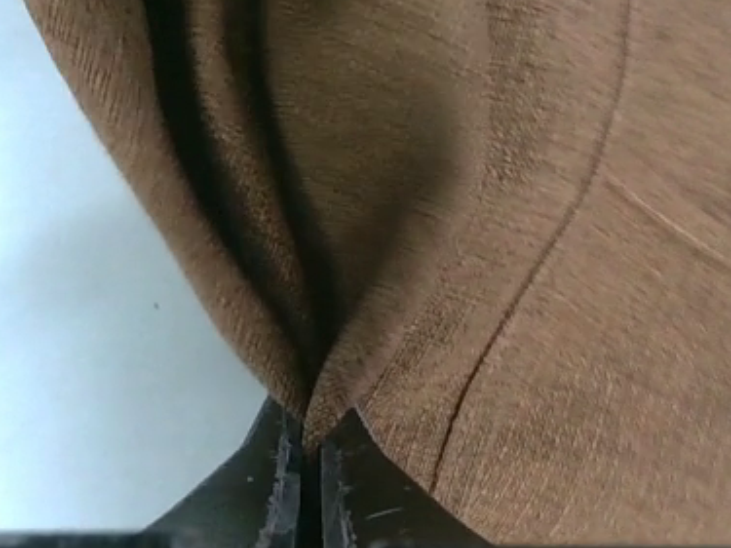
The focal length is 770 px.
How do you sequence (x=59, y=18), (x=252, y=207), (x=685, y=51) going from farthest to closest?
(x=685, y=51) → (x=252, y=207) → (x=59, y=18)

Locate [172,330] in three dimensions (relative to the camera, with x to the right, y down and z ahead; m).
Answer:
(-0.039, 0.011, 0.151)

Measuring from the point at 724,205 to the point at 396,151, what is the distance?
0.095m

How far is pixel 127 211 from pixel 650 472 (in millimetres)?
144

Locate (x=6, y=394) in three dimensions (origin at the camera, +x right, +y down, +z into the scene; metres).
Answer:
(-0.067, 0.022, 0.138)

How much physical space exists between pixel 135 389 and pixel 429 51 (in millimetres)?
89

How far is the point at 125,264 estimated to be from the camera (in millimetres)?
145

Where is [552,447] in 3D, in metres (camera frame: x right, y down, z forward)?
(0.046, 0.042, 0.188)

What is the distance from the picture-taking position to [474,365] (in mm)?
179

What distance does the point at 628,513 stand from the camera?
0.196 m

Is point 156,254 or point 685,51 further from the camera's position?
point 685,51

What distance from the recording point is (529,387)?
185 mm

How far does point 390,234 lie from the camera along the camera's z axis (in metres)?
0.159

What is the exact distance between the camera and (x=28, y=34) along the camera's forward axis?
13.2 cm

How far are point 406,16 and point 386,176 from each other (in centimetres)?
3.1

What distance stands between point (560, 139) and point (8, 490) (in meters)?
0.140

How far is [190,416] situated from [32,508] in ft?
0.115

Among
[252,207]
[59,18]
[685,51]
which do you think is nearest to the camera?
[59,18]

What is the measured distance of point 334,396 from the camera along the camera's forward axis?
5.21 inches

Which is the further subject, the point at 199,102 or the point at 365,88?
the point at 365,88

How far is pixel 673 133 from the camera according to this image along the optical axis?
19.4 centimetres

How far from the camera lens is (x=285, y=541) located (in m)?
0.076
